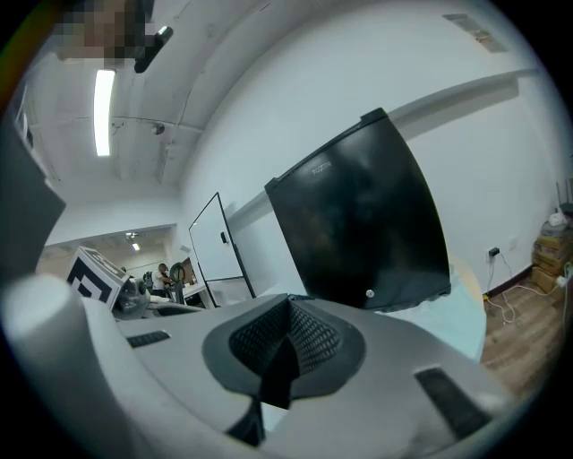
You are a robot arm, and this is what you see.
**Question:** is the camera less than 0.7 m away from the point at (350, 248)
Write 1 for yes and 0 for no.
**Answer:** 1

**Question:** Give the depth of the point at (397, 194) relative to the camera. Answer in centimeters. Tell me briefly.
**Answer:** Looking through the camera, the point at (397, 194) is about 23 cm away.

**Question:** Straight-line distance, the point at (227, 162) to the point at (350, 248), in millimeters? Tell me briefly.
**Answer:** From the point at (227, 162) to the point at (350, 248) it is 1537 mm.

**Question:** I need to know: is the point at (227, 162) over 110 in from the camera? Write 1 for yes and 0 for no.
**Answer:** 0

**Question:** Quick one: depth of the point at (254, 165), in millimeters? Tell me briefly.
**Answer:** The estimated depth of the point at (254, 165) from the camera is 1126 mm.

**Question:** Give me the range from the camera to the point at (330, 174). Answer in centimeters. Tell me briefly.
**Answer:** The z-distance from the camera to the point at (330, 174) is 30 cm.

